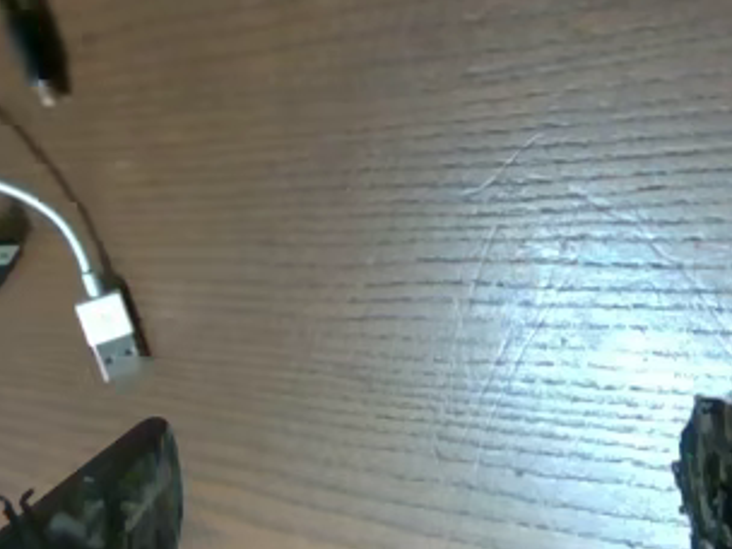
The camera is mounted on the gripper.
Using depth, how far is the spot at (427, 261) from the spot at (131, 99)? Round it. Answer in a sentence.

Between the spot at (427, 261) and the spot at (131, 99), the distance is 9 cm.

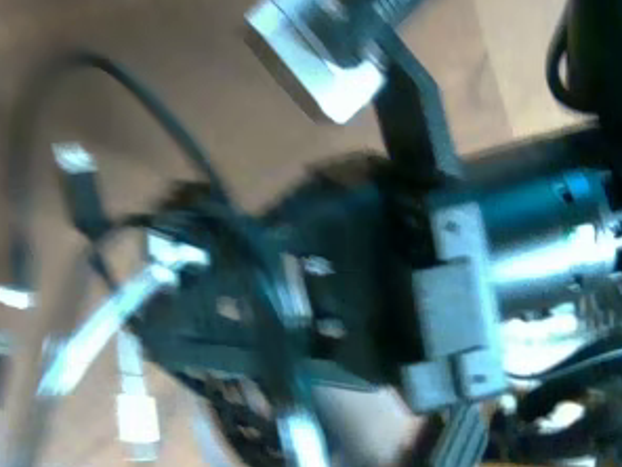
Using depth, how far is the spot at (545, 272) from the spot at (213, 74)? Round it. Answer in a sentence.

Between the spot at (545, 272) and the spot at (213, 74), the distance is 26 cm.

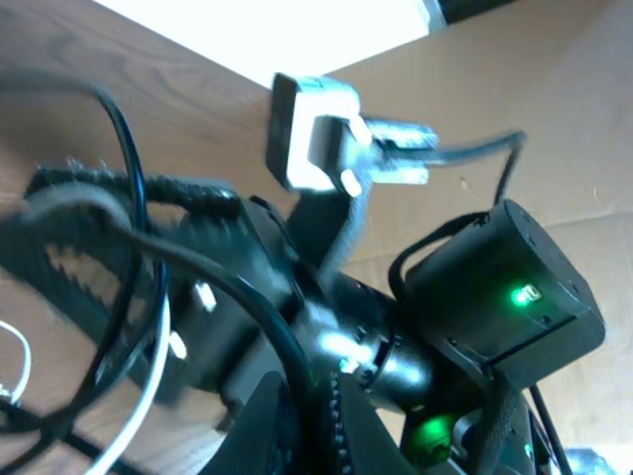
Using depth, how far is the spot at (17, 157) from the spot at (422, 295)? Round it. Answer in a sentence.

Between the spot at (17, 157) and the spot at (422, 295), the distance is 44 cm.

